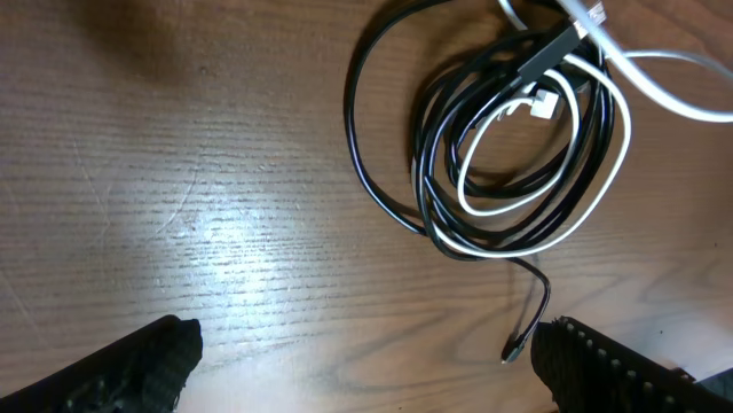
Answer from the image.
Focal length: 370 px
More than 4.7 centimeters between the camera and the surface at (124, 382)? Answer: Yes.
